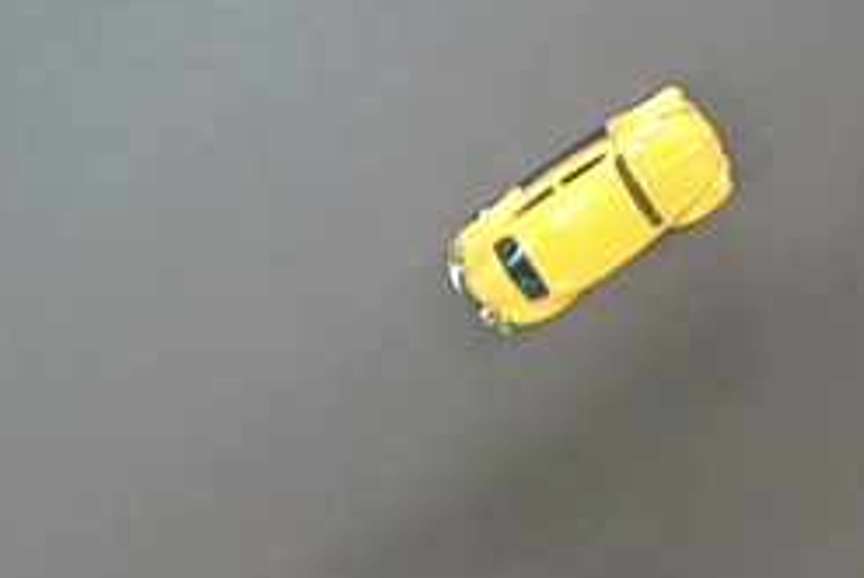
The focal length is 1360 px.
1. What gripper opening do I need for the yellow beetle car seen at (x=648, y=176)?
That'd be about 44 millimeters.
